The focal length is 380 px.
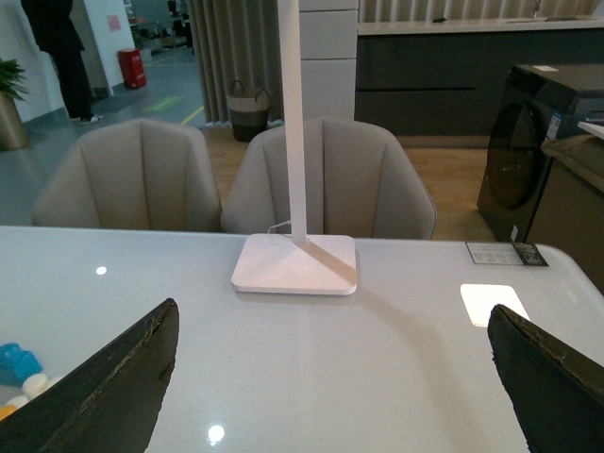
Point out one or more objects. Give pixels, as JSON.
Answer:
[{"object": "yellow block", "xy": [6, 411]}]

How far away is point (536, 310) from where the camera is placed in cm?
61.0

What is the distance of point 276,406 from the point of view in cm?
48.2

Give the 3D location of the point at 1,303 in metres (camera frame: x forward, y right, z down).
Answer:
(0.646, -0.522, 0.126)

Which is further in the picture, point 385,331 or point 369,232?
point 369,232

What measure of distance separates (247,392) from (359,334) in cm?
18.7

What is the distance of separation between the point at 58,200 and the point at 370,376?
87.2 cm

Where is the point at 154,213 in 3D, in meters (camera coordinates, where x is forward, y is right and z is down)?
(1.004, -0.396, -0.046)

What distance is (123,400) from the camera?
0.242 ft

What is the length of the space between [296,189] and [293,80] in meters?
0.180

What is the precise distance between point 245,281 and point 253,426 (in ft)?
0.854

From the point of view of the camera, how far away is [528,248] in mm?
754

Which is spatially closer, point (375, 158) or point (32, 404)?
point (32, 404)

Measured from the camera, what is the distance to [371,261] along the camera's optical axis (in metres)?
0.737

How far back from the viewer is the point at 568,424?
0.074 meters

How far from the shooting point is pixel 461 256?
743 mm

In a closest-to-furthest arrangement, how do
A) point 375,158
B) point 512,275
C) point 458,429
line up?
1. point 458,429
2. point 512,275
3. point 375,158

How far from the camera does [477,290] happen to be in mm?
657
